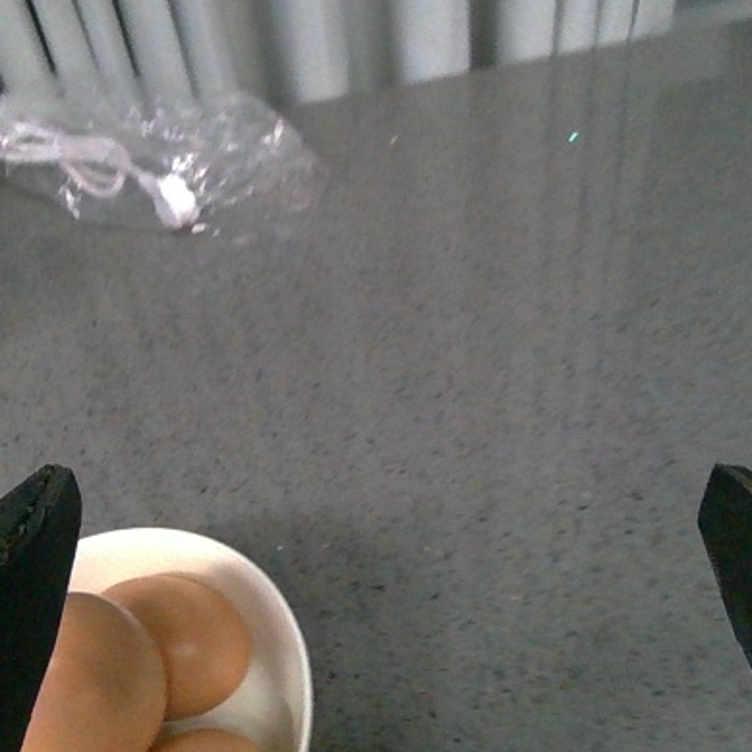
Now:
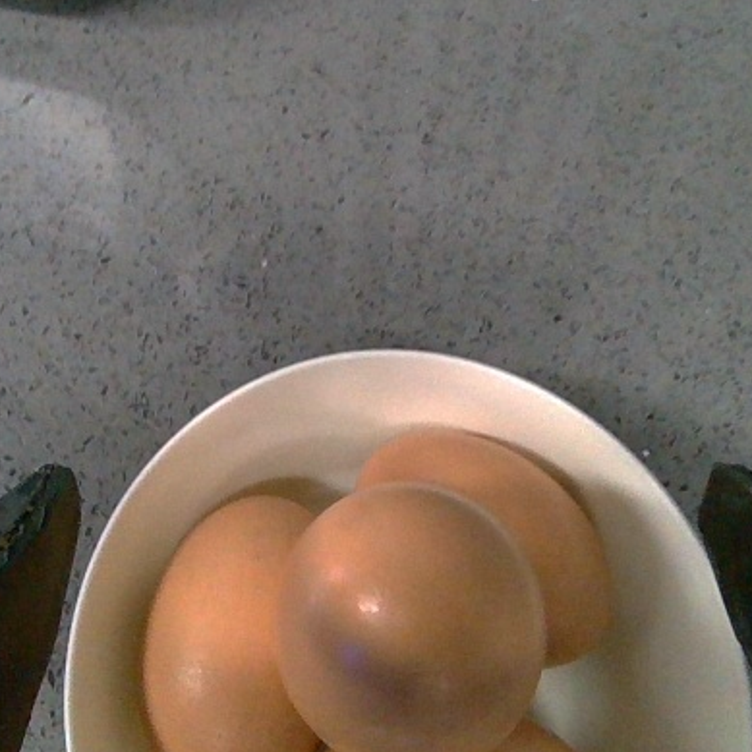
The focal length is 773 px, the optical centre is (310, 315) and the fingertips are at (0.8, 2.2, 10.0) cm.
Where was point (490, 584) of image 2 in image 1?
[122, 647]
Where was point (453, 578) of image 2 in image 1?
[100, 648]
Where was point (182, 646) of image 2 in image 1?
out of view
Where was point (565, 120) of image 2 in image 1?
[180, 363]
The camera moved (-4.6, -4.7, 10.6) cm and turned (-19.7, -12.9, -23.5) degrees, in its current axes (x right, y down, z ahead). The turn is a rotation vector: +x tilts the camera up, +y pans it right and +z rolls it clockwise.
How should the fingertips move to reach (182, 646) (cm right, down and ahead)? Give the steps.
Match in image 1: out of view, so can't triangulate
Depth ≈ 14.1 cm
Right of the camera = (x − centre x) × depth ÷ focal length = (182 − 310) × 14.1 ÷ 773 = -2.3 cm
Down from the camera = (y − centre y) × depth ÷ focal length = (646 − 315) × 14.1 ÷ 773 = 6.0 cm
Offset = (right, down, depth) − fingertips = (-2.3, 6.0, 14.1) − (0.8, 2.2, 10.0) = (-3.1, 3.8, 4.1) cm
Is that point where the fingertips would close? no
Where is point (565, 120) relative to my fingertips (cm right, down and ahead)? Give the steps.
Match in image 1: (180, 363)
Lens distortion: small
With the camera's turn undone = (180, 363) rotated by (19.7, 12.9, 23.5) degrees = (398, 76)
Disparity in x = 398 − 565 = -167 px
Pixels from centre = 398 − 310 = 88 px
Depth = (focal length × move right − pixels from centre × move ahead) ÷ disparity = (773 × (-4.6) − 88 × 10.6) ÷ (-167) = (-3555.8 − 932.8) ÷ (-167) = -4488.6 ÷ (-167) = 26.9 cm
Right of the camera = (x − centre x) × depth ÷ focal length = (565 − 310) × 26.9 ÷ 773 = 8.9 cm
Down from the camera = (y − centre y) × depth ÷ focal length = (120 − 315) × 26.9 ÷ 773 = -6.8 cm
Offset = (right, down, depth) − fingertips = (8.9, -6.8, 26.9) − (0.8, 2.2, 10.0) = (8.1, -9.0, 16.9) cm
Is that point where the fingertips would close? no
